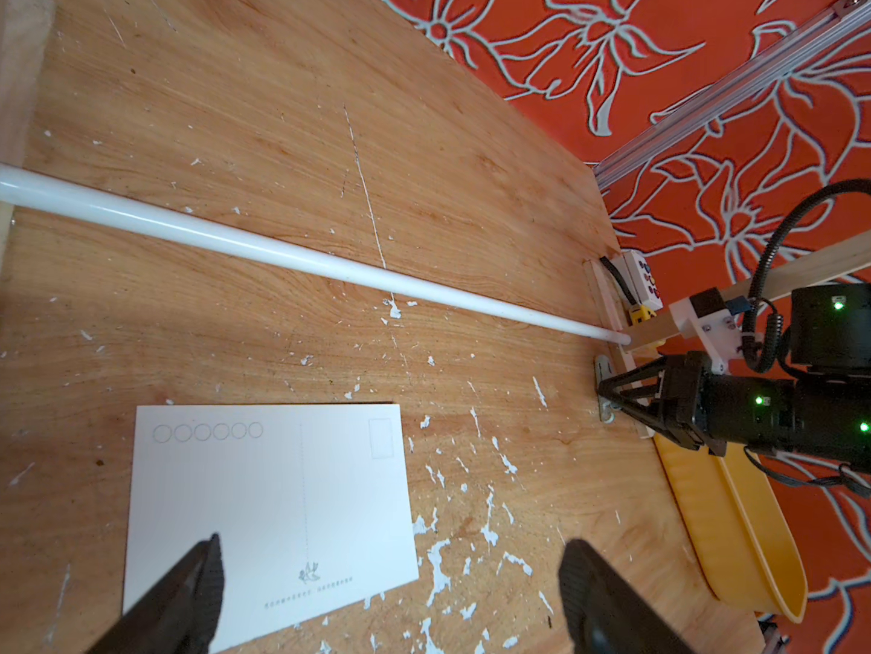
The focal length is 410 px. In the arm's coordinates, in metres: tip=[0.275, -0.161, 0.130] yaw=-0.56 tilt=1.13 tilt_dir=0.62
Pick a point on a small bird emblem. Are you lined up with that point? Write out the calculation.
Small bird emblem: pixel (308, 570)
Spot straight below the gripper: (225, 568)
Offset right in the picture ≈ 0.040 m
Offset up in the picture ≈ -0.001 m
Picture right, in the arm's axes = (cos(yaw), sin(yaw)) = (cos(-0.56), sin(-0.56)) = (0.847, -0.531)
Picture up, in the arm's axes = (-sin(yaw), cos(yaw)) = (0.531, 0.847)
Move = offset right · picture right + offset up · picture up = 0.040 · (0.847, -0.531) + (-0.001) · (0.531, 0.847) = (0.033, -0.022) m
Target = tip + move = (0.275, -0.161) + (0.033, -0.022) = (0.308, -0.183) m
Length of the move = √(0.033² + (-0.022)²) = 0.040 m
Lined up (within 0.02 m)? 0.040 ≥ 0.02, so no
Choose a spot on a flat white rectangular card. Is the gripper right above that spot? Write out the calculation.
Flat white rectangular card: pixel (269, 518)
Spot straight below the gripper: (225, 568)
Offset right in the picture ≈ 0.016 m
Offset up in the picture ≈ 0.020 m
Picture right, in the arm's axes = (cos(yaw), sin(yaw)) = (cos(-0.56), sin(-0.56)) = (0.847, -0.531)
Picture up, in the arm's axes = (-sin(yaw), cos(yaw)) = (0.531, 0.847)
Move = offset right · picture right + offset up · picture up = 0.016 · (0.847, -0.531) + 0.020 · (0.531, 0.847) = (0.024, 0.008) m
Target = tip + move = (0.275, -0.161) + (0.024, 0.008) = (0.299, -0.153) m
Length of the move = √(0.024² + 0.008²) = 0.025 m
Lined up (within 0.02 m)? 0.025 ≥ 0.02, so no
